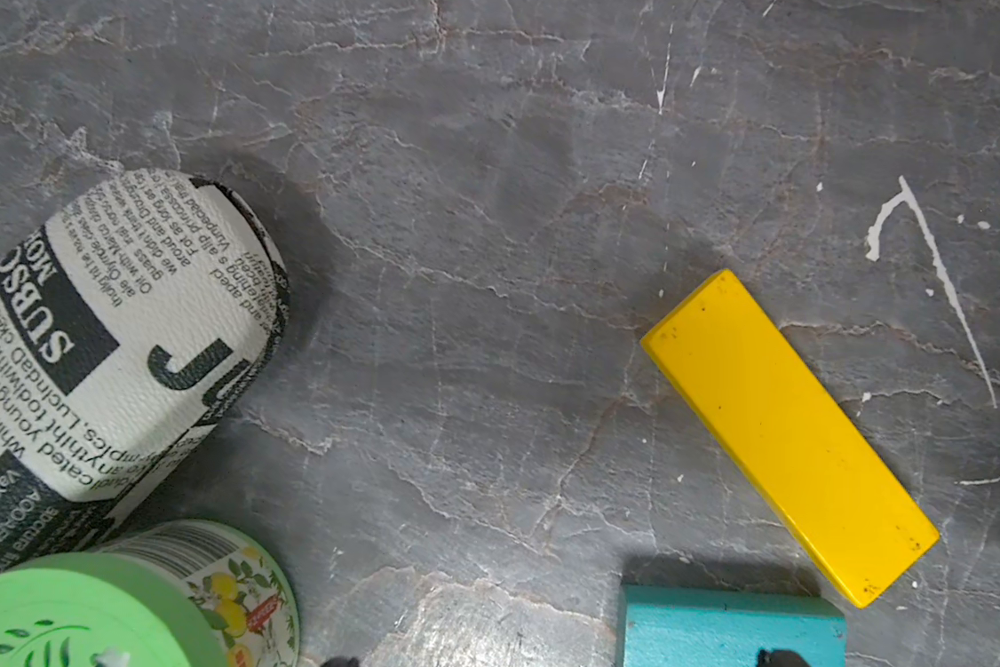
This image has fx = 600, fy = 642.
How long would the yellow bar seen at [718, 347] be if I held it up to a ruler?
3.6 inches

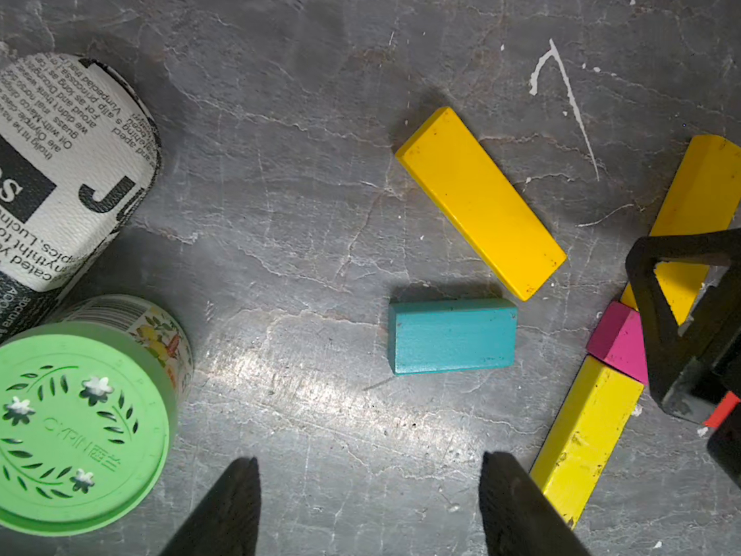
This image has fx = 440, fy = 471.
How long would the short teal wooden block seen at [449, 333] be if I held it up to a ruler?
2.4 inches

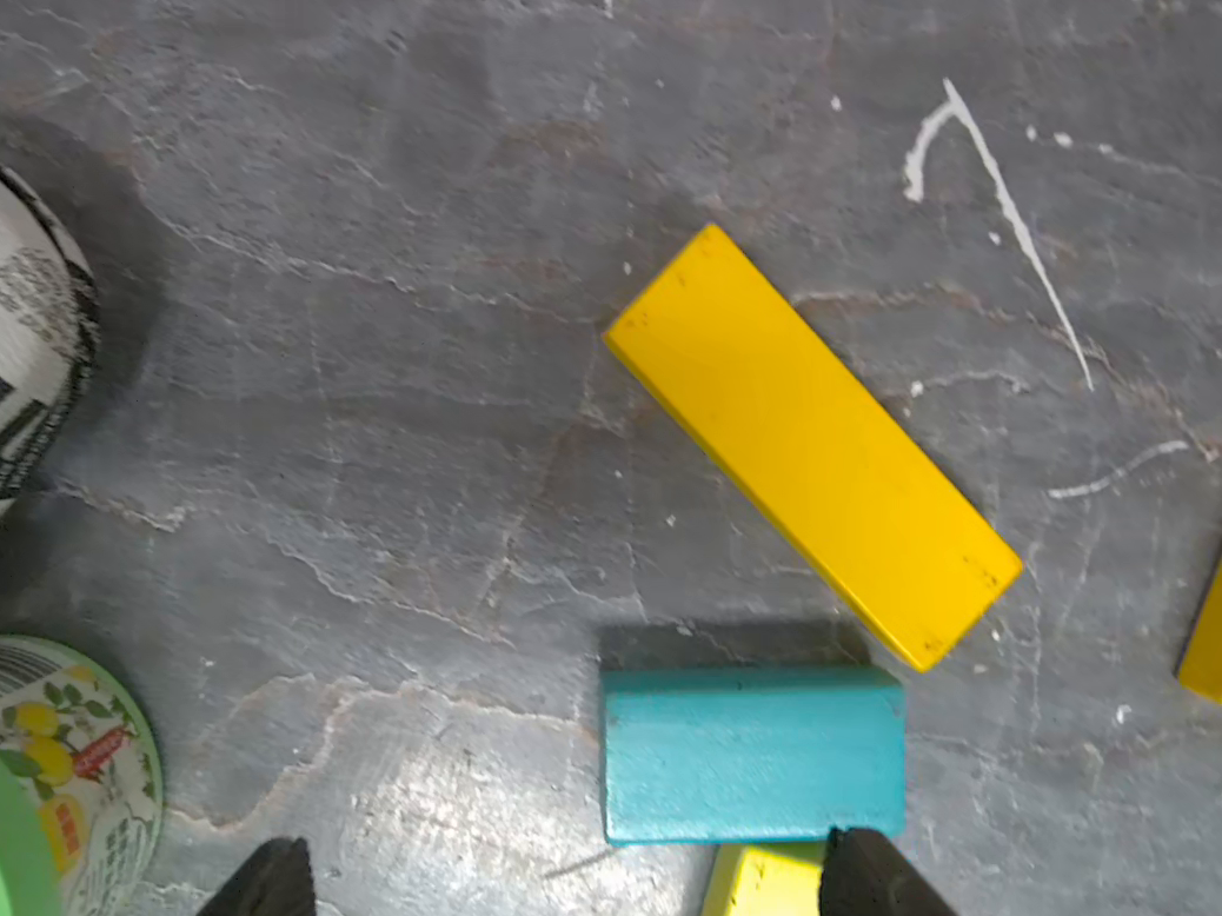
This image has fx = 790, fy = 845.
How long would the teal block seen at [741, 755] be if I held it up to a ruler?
2.4 inches

